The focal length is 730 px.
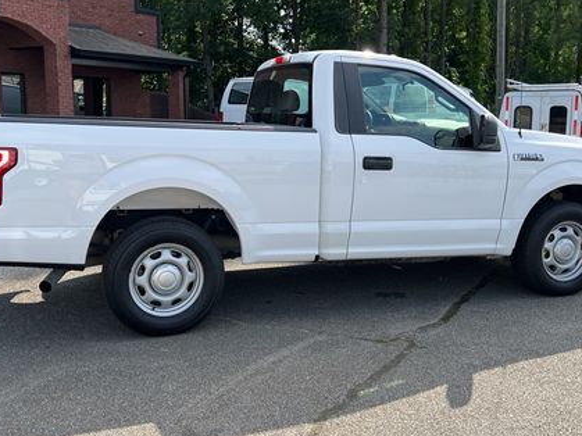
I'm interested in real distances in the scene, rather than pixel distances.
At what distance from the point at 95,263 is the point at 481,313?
9.81 feet

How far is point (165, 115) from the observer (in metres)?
24.3

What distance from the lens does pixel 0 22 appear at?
737 inches

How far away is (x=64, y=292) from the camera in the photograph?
20.6ft

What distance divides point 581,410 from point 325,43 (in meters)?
25.1

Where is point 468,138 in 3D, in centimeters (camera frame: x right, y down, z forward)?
(139, -63, 571)

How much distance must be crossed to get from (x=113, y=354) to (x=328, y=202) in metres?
1.86

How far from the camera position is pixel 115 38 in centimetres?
2159

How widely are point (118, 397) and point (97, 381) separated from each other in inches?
11.7

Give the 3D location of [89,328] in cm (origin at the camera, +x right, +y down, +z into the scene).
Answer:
(-147, 81, 530)

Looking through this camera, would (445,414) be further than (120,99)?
No

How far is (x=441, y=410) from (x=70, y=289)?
365cm

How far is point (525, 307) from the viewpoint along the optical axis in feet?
19.4

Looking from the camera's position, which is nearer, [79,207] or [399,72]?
[79,207]

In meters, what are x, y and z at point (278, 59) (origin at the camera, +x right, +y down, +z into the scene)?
(-0.11, -1.36, 6.15)

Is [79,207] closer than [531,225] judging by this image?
Yes

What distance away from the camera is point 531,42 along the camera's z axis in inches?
1239

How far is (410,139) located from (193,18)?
2140 cm

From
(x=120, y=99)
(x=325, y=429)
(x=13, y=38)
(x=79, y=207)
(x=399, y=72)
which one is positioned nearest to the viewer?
(x=325, y=429)

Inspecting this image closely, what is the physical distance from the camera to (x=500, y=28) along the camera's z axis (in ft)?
61.4

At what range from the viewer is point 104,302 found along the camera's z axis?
600 centimetres

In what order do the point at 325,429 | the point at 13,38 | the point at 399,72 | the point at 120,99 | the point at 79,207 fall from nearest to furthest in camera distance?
the point at 325,429, the point at 79,207, the point at 399,72, the point at 13,38, the point at 120,99

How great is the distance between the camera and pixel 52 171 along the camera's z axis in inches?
183
